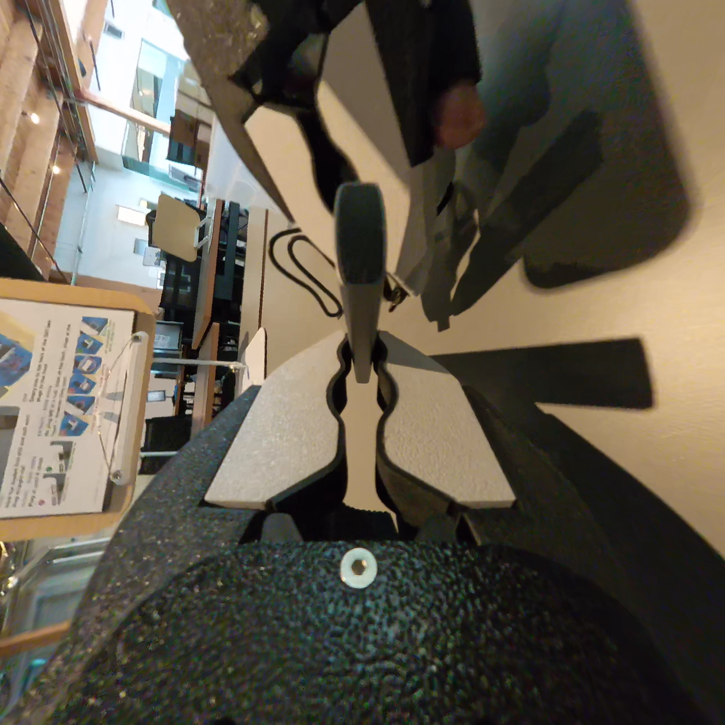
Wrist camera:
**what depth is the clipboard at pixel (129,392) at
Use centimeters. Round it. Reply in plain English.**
The clipboard at pixel (129,392) appears at a camera distance of 43 centimetres.

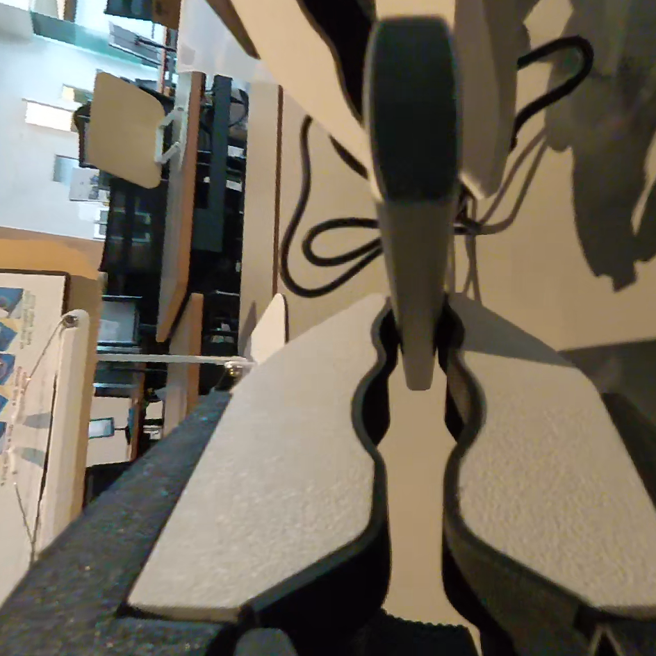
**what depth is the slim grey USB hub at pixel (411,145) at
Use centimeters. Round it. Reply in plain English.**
The slim grey USB hub at pixel (411,145) appears at a camera distance of 5 centimetres.

